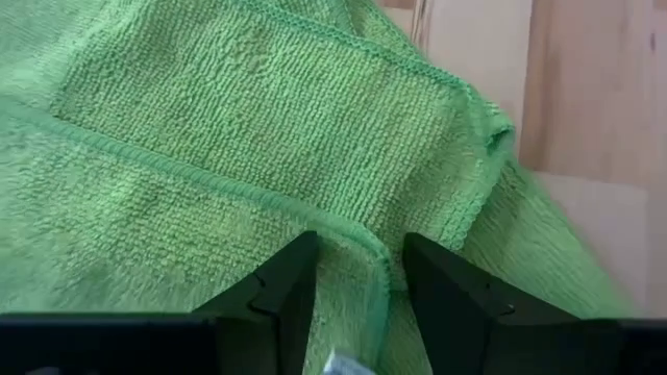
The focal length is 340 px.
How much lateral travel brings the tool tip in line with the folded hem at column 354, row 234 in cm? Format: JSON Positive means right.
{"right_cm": -0.4}
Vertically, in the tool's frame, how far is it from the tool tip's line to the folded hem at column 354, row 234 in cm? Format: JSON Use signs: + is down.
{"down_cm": -0.6}
